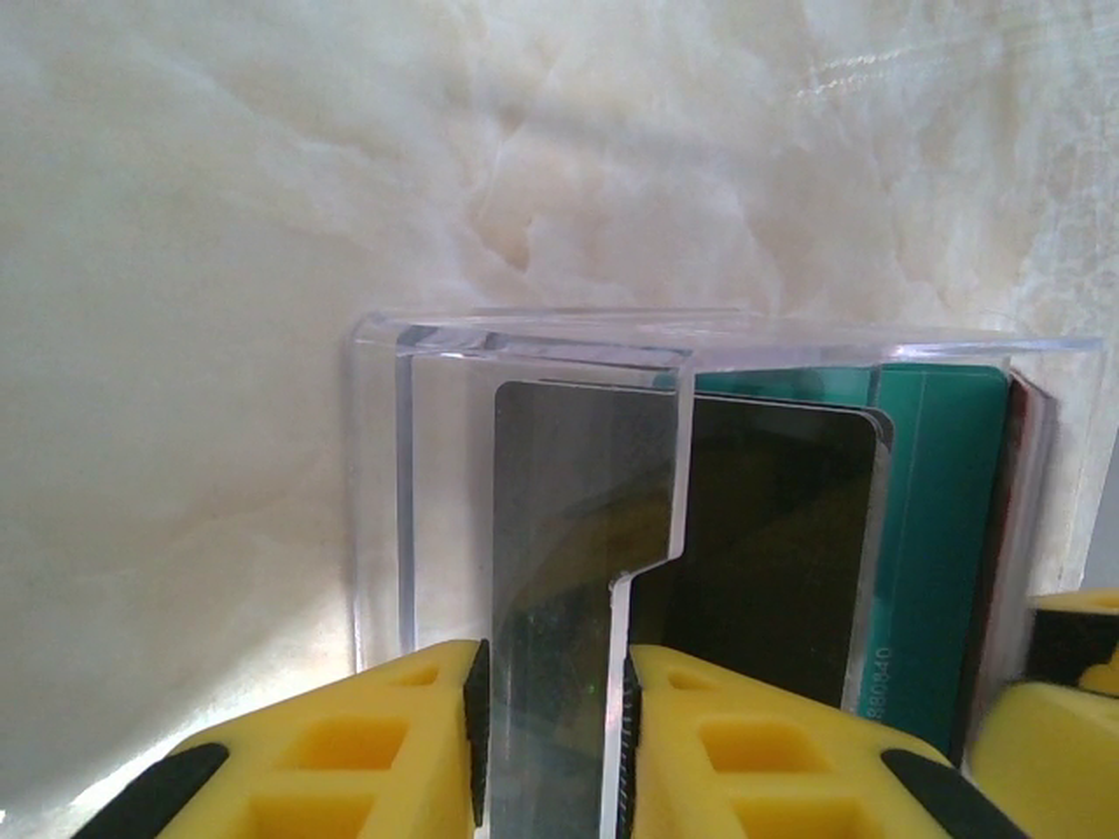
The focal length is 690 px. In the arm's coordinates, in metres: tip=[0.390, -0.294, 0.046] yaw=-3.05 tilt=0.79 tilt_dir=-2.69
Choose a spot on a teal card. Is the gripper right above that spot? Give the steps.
Teal card: pixel (936, 526)
Where the gripper would land: (553, 676)
Error right in the image ≈ 0.057 m
Error up in the image ≈ 0.015 m
Image right, in the arm's axes = (cos(yaw), sin(yaw)) = (cos(-3.05), sin(-3.05)) = (-0.996, -0.091)
Image up, in the arm's axes = (-sin(yaw), cos(yaw)) = (0.091, -0.996)
Move = error right * image right + error up * image up = 0.057 * (-0.996, -0.091) + 0.015 * (0.091, -0.996) = (-0.055, -0.020) m
New position = tip + move = (0.390, -0.294) + (-0.055, -0.020) = (0.335, -0.314) m
Length of the move = sqrt((-0.055)^2 + (-0.020)^2) = 0.059 m
Lined up (within 0.02 m)? 0.059 >= 0.02, so no
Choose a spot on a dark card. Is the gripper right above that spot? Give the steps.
Dark card: pixel (770, 544)
Where the gripper would land: (553, 676)
Error right in the image ≈ 0.022 m
Error up in the image ≈ 0.018 m
Image right, in the arm's axes = (cos(yaw), sin(yaw)) = (cos(-3.05), sin(-3.05)) = (-0.996, -0.091)
Image up, in the arm's axes = (-sin(yaw), cos(yaw)) = (0.091, -0.996)
Move = error right * image right + error up * image up = 0.022 * (-0.996, -0.091) + 0.018 * (0.091, -0.996) = (-0.020, -0.020) m
New position = tip + move = (0.390, -0.294) + (-0.020, -0.020) = (0.370, -0.314) m
Length of the move = sqrt((-0.020)^2 + (-0.020)^2) = 0.028 m
Lined up (within 0.02 m)? 0.028 >= 0.02, so no
